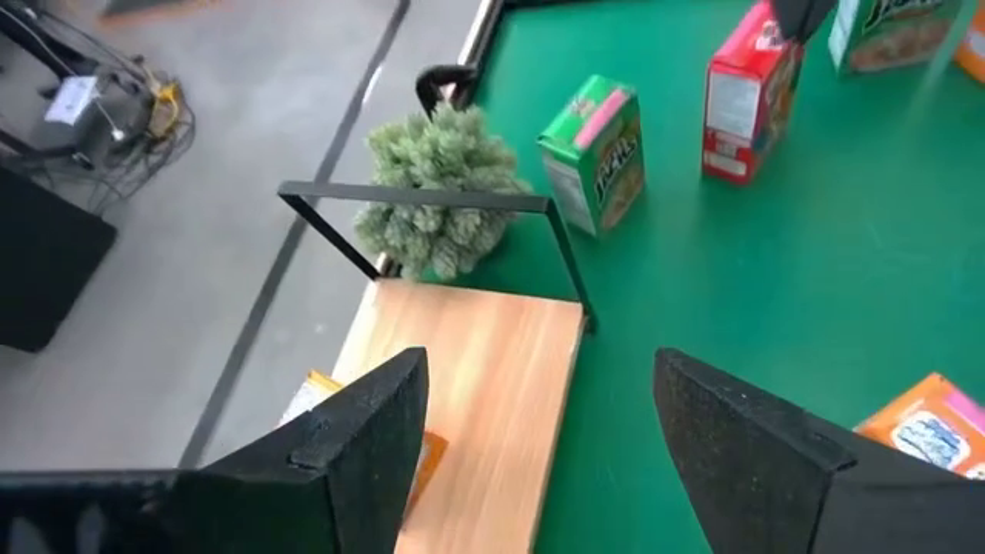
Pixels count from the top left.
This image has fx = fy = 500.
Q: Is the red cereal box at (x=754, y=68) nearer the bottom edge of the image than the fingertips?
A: No.
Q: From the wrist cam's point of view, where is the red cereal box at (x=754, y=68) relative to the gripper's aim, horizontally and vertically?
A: I'd say 16.3 cm to the right and 7.7 cm up.
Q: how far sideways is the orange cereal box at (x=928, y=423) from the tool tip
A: Roughly 17.9 cm to the right for the orange cereal box at (x=928, y=423).
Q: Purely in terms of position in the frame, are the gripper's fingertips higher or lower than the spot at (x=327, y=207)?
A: The gripper's fingertips are lower in the frame.
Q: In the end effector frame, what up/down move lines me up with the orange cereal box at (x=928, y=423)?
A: Move 7.7 cm down.
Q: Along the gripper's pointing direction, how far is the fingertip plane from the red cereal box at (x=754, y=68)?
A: 26.8 cm in the pointing direction.
